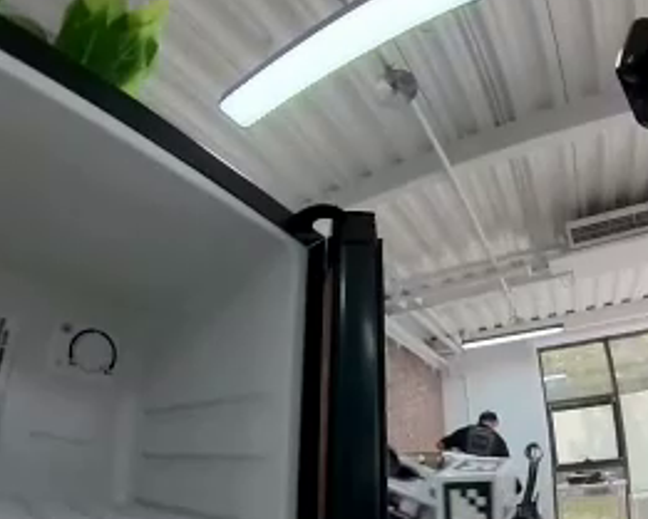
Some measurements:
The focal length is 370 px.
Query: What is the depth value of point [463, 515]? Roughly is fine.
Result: 0.3 metres
